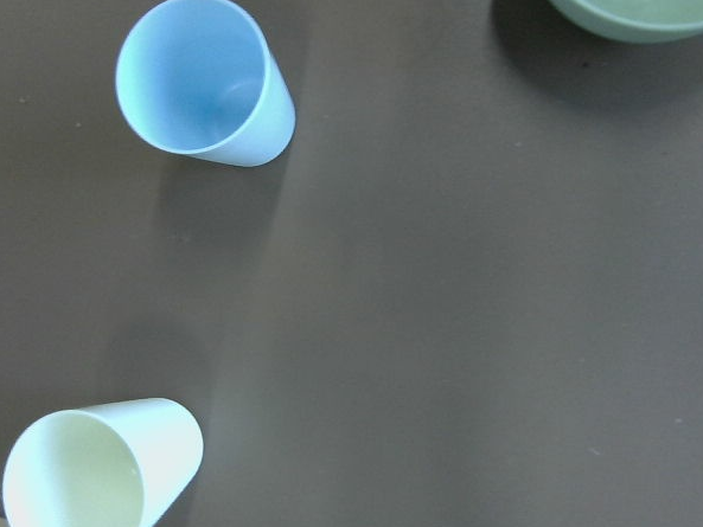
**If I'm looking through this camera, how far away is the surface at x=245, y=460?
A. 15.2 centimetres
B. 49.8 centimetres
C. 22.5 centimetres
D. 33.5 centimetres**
D.

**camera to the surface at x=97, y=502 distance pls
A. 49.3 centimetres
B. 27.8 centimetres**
B.

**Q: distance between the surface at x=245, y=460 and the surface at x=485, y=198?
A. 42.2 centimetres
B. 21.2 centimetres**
B.

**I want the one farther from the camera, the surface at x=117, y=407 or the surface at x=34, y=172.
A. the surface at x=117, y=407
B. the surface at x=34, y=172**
B.

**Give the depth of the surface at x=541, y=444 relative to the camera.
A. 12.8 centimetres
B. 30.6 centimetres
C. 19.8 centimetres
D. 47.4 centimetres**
B.

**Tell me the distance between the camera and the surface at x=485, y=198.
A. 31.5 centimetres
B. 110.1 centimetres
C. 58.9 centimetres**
A.

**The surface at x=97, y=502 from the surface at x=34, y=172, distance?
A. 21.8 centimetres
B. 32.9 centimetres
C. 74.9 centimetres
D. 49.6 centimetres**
A.

